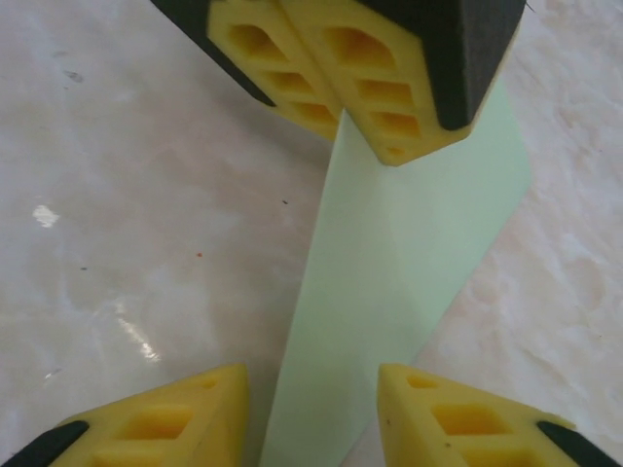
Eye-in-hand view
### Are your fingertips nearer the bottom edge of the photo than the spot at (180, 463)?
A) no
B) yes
A) no

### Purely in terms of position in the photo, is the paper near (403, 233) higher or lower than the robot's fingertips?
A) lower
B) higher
B) higher

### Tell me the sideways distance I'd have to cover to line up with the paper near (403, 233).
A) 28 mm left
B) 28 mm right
B) 28 mm right

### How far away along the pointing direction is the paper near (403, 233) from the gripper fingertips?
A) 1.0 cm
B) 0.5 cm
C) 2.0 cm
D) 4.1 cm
D) 4.1 cm

